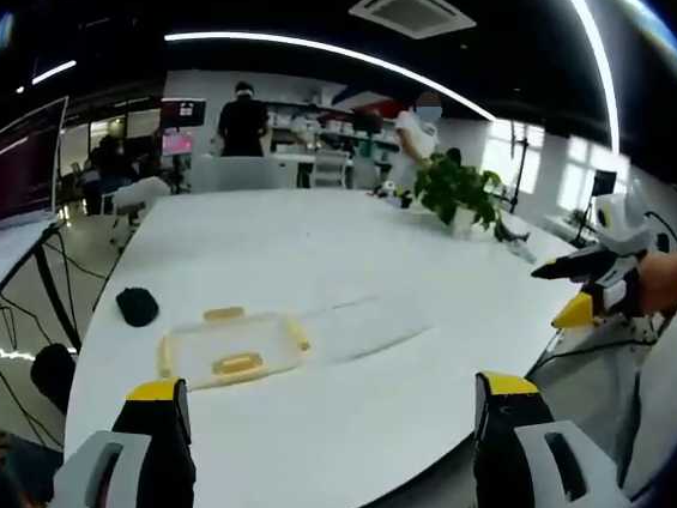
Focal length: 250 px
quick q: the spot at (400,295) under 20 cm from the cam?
no
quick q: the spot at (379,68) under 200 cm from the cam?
no
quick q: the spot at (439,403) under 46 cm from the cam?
yes
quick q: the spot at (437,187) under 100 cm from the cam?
yes
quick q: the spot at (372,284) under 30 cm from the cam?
no
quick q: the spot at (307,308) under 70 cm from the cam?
yes
